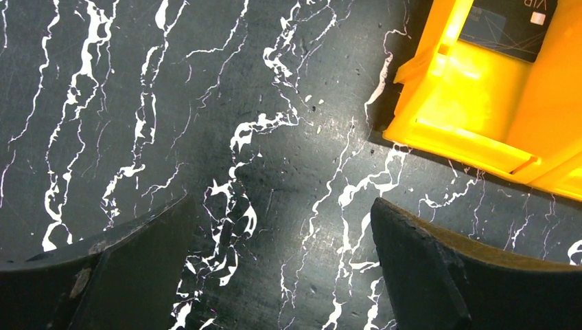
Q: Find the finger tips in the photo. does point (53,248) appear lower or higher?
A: In the photo, point (53,248) appears lower than the finger tips.
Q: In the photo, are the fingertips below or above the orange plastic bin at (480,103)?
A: The fingertips appear below the orange plastic bin at (480,103) in the photo.
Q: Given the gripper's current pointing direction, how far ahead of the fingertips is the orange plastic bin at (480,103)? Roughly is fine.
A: It's 12 cm.
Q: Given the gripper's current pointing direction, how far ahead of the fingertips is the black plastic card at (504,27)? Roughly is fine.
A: It's 17 cm.
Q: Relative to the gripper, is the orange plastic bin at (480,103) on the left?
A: No.
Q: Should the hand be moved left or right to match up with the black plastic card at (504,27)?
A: The answer is right.
